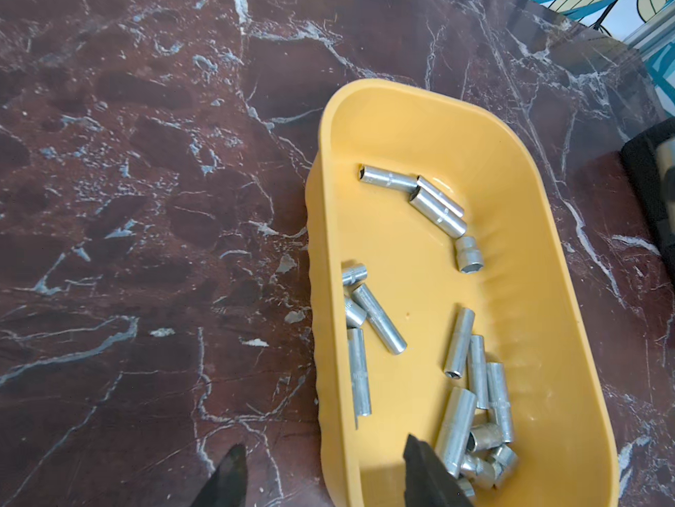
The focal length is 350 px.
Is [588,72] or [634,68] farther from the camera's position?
[634,68]

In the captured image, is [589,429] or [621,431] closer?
[589,429]

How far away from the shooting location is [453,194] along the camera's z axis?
294mm

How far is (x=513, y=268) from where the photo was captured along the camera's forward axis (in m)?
0.26

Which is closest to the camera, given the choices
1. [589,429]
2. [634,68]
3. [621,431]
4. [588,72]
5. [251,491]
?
[251,491]

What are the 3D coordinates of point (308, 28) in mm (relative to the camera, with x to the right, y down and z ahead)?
(-25, -178, 295)

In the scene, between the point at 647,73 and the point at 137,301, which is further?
the point at 647,73

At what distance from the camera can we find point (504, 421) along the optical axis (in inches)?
9.19

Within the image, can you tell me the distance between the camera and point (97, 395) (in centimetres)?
16.1

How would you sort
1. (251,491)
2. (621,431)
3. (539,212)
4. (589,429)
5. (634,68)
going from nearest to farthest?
(251,491)
(589,429)
(539,212)
(621,431)
(634,68)

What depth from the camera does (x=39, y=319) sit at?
0.16 metres

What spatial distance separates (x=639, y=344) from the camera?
34.6 centimetres

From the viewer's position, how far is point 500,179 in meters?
0.27

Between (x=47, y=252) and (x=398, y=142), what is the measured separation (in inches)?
8.77

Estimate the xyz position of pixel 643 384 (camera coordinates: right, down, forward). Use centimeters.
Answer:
(28.4, 11.5, 32.8)

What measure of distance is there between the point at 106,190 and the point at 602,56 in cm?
65.8

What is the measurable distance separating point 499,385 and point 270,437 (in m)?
0.16

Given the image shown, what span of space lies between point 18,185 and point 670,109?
33.43 inches

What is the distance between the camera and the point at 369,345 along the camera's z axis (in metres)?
0.22

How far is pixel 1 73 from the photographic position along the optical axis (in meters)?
0.19

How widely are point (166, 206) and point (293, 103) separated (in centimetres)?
12.2

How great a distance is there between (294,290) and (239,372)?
0.06 meters

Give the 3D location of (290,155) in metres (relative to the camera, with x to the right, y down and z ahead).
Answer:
(-0.034, -0.066, 0.248)
